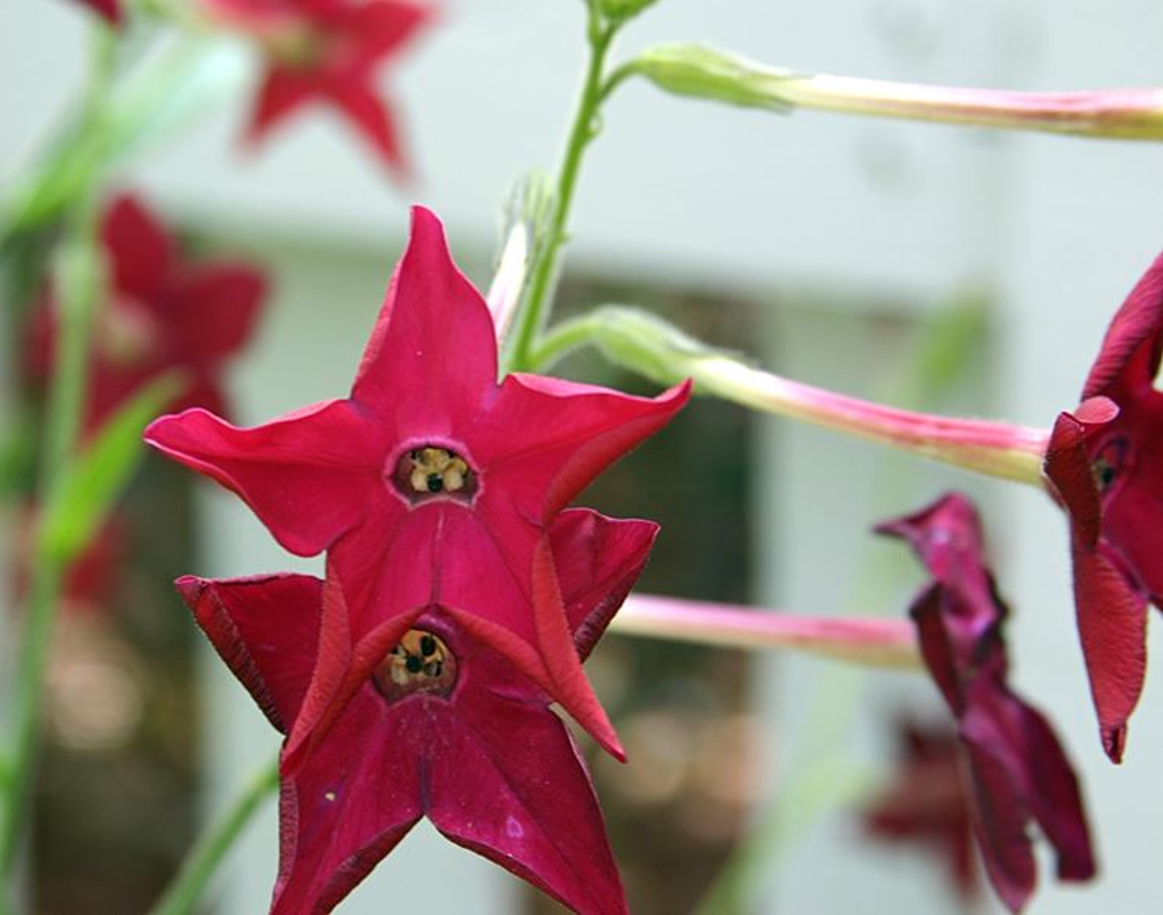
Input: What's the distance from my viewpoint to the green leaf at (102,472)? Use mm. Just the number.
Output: 284
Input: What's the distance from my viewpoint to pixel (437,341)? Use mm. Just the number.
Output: 207
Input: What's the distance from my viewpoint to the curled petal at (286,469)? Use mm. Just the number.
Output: 205
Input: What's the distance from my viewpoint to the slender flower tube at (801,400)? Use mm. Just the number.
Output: 232
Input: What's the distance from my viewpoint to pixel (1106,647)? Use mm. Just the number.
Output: 207
